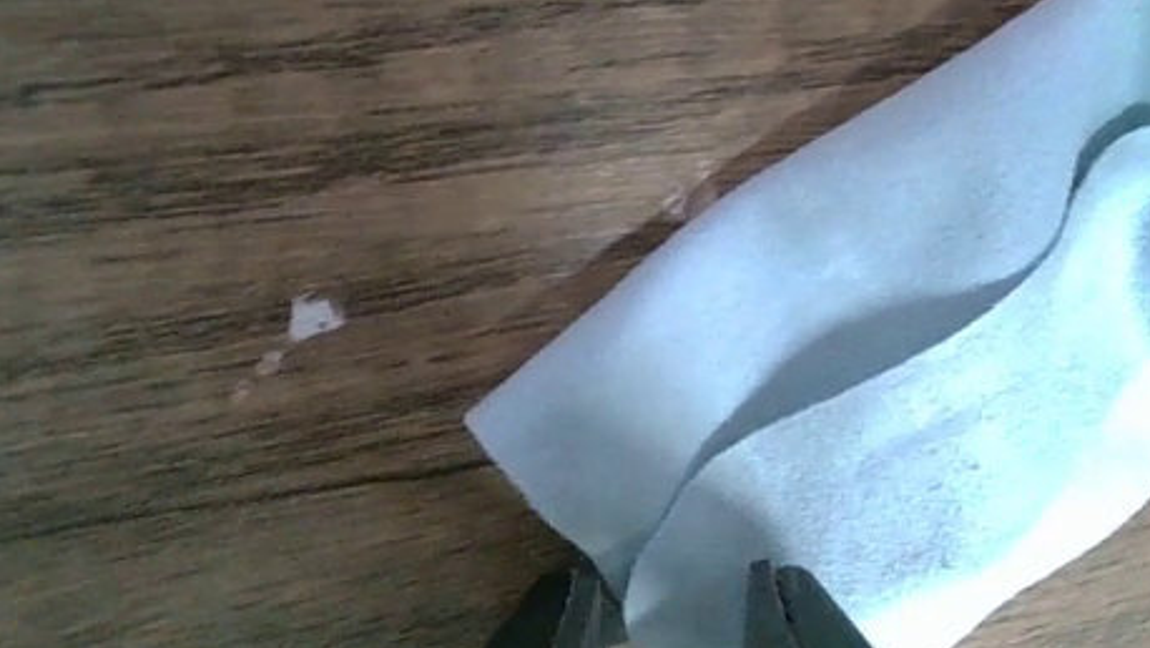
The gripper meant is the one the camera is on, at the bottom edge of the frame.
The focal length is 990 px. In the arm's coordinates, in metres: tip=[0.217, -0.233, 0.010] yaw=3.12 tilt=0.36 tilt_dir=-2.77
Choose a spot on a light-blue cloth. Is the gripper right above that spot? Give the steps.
Light-blue cloth: at (907, 372)
Where the gripper would land: (676, 625)
Error right in the picture: about 0.022 m
Error up in the picture: about 0.023 m
Picture right, in the arm's axes = (cos(yaw), sin(yaw)) = (cos(3.12), sin(3.12)) = (-1.000, 0.022)
Picture up, in the arm's axes = (-sin(yaw), cos(yaw)) = (-0.022, -1.000)
Move = error right * picture right + error up * picture up = 0.022 * (-1.000, 0.022) + 0.023 * (-0.022, -1.000) = (-0.023, -0.023) m
Target = tip + move = (0.217, -0.233) + (-0.023, -0.023) = (0.194, -0.256) m
Distance to move = sqrt((-0.023)^2 + (-0.023)^2) = 0.033 m
Lined up (within 0.02 m)? 0.033 >= 0.02, so no
